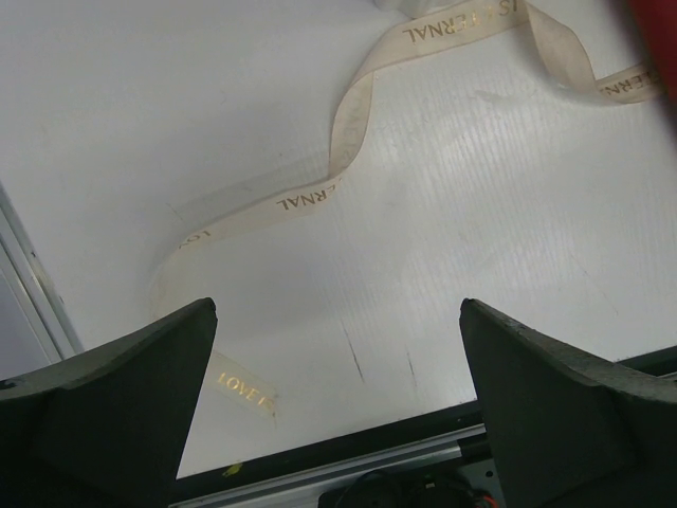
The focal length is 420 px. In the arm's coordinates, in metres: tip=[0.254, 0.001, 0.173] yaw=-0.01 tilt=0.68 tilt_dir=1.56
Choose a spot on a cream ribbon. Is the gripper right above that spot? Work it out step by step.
Cream ribbon: pixel (473, 20)
Spot straight below the gripper: (339, 238)
Offset right in the image ≈ 0.088 m
Offset up in the image ≈ 0.145 m
Image right, in the arm's axes = (cos(yaw), sin(yaw)) = (cos(-0.01), sin(-0.01)) = (1.000, -0.010)
Image up, in the arm's axes = (-sin(yaw), cos(yaw)) = (0.010, 1.000)
Move = offset right * image right + offset up * image up = 0.088 * (1.000, -0.010) + 0.145 * (0.010, 1.000) = (0.089, 0.144) m
New position = tip + move = (0.254, 0.001) + (0.089, 0.144) = (0.343, 0.145) m
Distance to move = sqrt(0.089^2 + 0.144^2) = 0.169 m
Lined up (within 0.02 m)? 0.169 >= 0.02, so no
